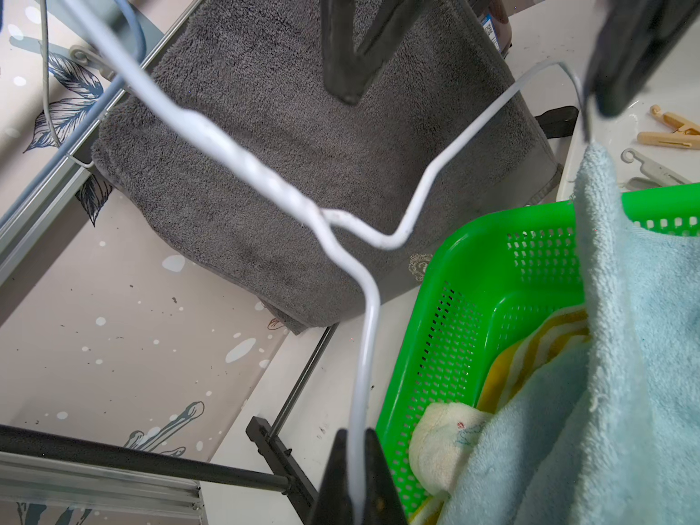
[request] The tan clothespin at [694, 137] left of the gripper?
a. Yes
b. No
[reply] b
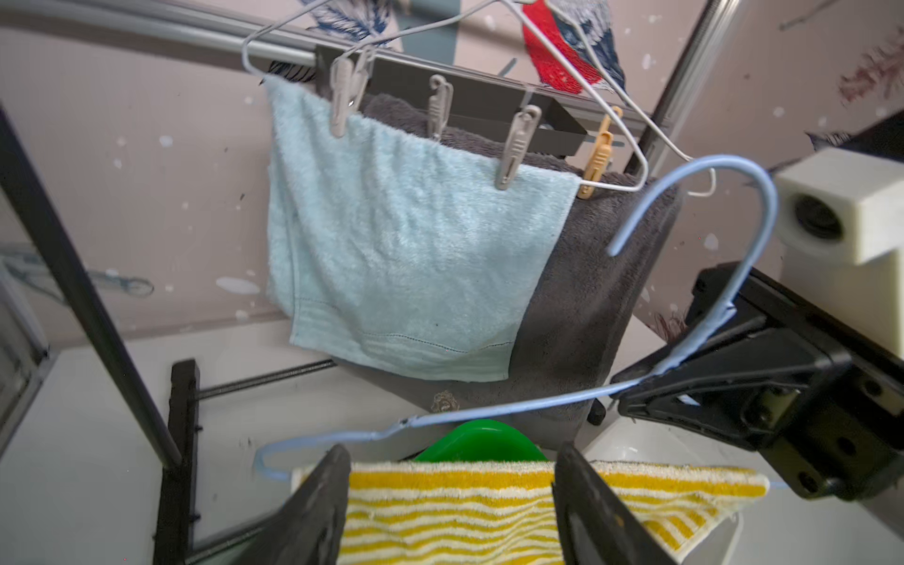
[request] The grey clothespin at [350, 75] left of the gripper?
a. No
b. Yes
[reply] b
